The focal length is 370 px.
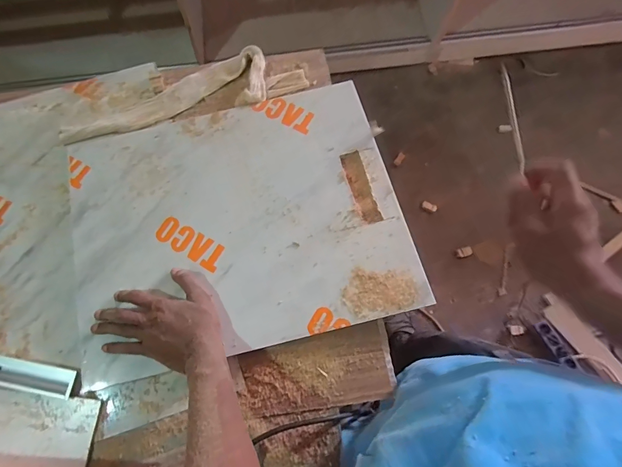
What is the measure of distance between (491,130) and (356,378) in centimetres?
144.5

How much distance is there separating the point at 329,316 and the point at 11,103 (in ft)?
2.38

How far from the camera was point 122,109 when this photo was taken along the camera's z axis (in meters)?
0.65

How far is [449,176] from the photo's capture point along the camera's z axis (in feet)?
5.30

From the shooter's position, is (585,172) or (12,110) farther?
(585,172)

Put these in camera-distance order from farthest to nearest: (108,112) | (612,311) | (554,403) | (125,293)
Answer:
(108,112), (125,293), (612,311), (554,403)

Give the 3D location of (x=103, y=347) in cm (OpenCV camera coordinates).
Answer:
(-29.1, 16.0, 48.9)

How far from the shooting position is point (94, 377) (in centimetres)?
49.0

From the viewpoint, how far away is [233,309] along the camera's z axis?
20.47 inches

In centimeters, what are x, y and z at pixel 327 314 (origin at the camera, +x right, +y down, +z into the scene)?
(2.2, 11.3, 52.1)

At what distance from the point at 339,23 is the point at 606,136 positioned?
4.136 feet

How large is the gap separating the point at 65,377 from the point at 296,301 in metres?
0.34

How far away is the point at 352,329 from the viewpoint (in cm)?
53.4

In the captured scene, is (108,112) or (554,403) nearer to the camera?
(554,403)

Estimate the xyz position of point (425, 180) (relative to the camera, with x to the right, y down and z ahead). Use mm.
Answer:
(467, -219, 1591)

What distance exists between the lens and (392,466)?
306 mm

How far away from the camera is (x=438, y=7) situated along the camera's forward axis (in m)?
1.67

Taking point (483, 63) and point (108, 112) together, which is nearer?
point (108, 112)

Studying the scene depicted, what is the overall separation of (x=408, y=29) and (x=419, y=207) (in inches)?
34.95

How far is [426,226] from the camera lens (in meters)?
1.50

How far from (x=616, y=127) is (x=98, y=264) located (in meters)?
2.07

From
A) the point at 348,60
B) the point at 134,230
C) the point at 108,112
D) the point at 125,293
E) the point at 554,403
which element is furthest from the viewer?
the point at 348,60

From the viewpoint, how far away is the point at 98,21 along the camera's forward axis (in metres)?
1.93
